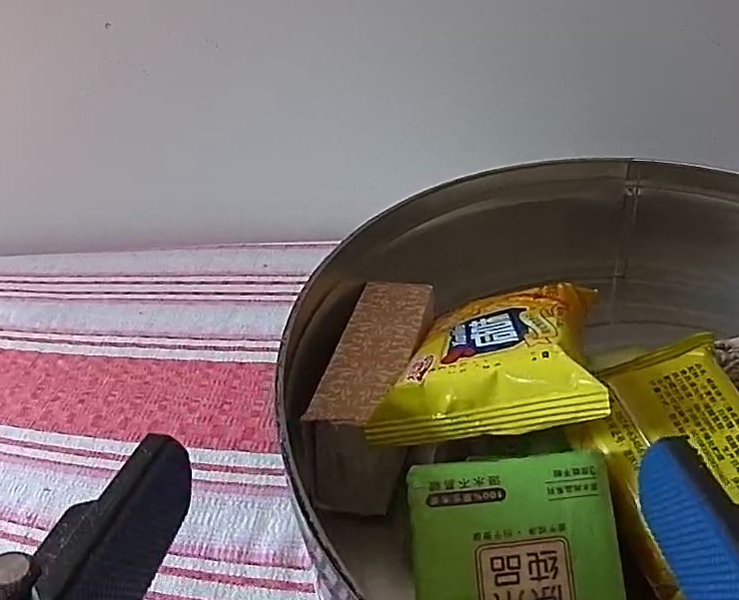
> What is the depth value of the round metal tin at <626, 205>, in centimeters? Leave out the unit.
27.7
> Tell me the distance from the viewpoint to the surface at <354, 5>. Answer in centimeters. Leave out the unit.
29.2
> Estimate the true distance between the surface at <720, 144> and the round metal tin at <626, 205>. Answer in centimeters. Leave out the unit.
10.6
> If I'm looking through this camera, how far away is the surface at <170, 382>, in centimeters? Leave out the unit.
26.3
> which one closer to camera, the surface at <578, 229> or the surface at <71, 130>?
surface at <578, 229>
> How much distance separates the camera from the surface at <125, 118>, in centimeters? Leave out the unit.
33.5
